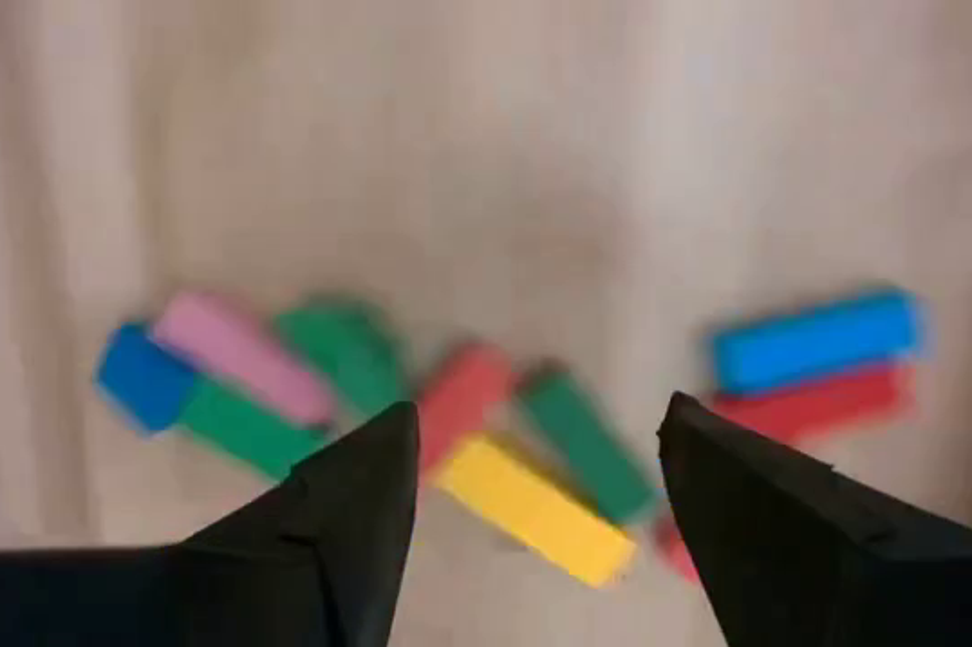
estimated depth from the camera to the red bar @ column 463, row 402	24.3 centimeters
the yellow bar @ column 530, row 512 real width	2.9 centimeters
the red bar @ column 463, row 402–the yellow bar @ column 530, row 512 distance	5.7 centimeters
